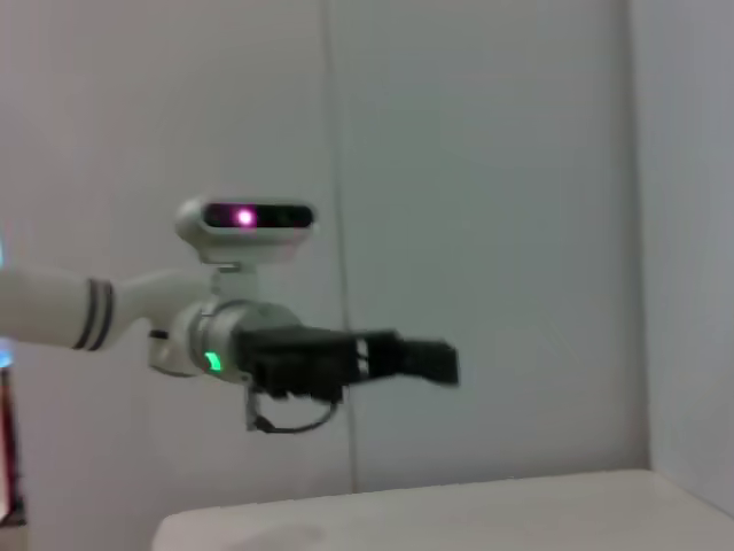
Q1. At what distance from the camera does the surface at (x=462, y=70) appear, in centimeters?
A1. 81.1

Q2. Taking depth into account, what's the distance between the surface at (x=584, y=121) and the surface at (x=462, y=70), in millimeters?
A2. 157

